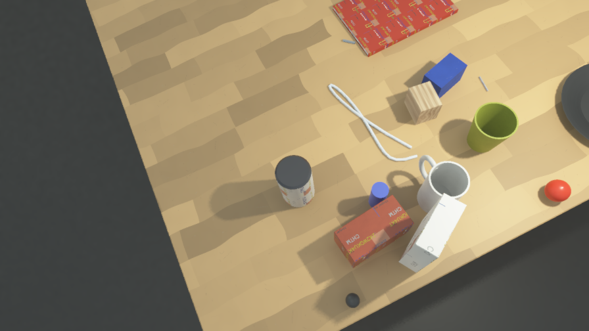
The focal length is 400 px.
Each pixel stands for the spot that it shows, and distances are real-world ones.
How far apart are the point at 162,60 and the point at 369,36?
50.5 cm

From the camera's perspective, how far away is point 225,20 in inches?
40.27

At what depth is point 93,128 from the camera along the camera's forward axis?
176.4cm

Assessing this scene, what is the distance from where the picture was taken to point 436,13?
0.955 metres

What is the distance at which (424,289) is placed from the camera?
4.560ft

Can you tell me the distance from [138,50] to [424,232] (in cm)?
81.4

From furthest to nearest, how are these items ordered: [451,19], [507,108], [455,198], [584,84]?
[451,19] > [584,84] > [507,108] > [455,198]

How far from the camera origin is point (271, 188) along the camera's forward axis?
84.3 cm

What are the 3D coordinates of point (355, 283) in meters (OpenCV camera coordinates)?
(0.115, 0.221, 0.756)

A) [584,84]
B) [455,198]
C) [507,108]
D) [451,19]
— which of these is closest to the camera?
[455,198]

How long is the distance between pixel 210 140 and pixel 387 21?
1.646ft

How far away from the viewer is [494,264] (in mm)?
1399

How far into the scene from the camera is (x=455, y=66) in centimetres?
84.7

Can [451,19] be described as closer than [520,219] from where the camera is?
No

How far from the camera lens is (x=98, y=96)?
5.986ft

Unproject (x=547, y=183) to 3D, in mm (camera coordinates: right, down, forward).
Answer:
(482, 34, 771)

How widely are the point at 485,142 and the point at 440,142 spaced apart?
3.71 inches

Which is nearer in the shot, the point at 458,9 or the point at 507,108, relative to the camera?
the point at 507,108

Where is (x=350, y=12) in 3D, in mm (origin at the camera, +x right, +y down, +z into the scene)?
(135, -370, 980)

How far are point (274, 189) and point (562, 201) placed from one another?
54.9cm

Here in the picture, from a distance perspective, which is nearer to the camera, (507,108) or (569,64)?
(507,108)

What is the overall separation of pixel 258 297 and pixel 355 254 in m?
0.207

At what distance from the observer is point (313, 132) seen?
882 mm
